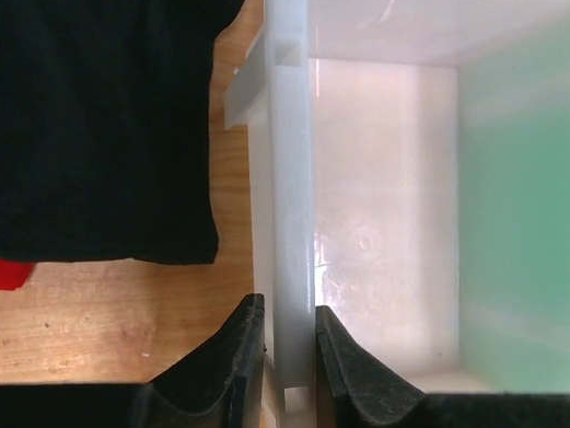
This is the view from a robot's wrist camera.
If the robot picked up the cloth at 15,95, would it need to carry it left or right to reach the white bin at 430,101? Right.
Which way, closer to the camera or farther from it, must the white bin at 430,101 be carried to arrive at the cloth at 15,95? Closer.
